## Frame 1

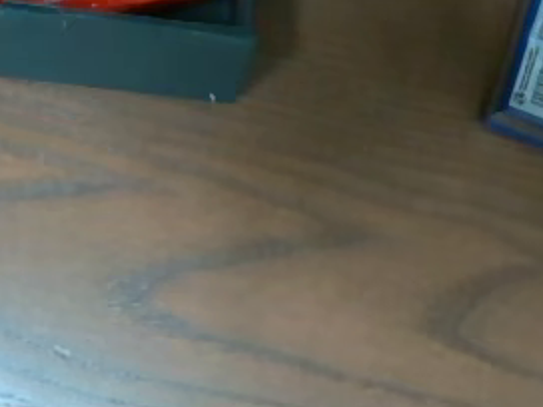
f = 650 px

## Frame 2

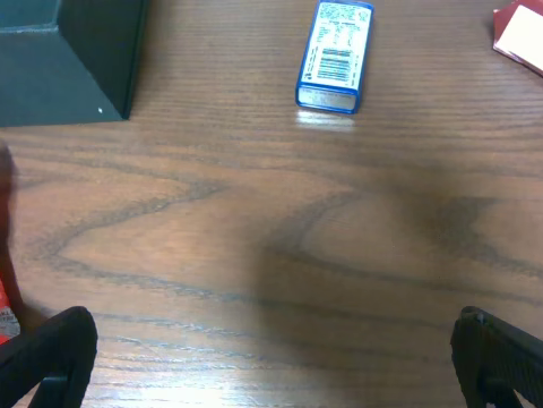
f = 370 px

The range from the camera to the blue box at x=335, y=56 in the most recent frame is 22.8 centimeters.
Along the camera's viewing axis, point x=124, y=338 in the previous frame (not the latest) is 26.7 centimeters out.
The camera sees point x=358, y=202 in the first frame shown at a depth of 29.2 centimeters.
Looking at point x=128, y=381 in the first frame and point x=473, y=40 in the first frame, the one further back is point x=473, y=40 in the first frame.
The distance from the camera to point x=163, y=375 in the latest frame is 18.7 centimeters.
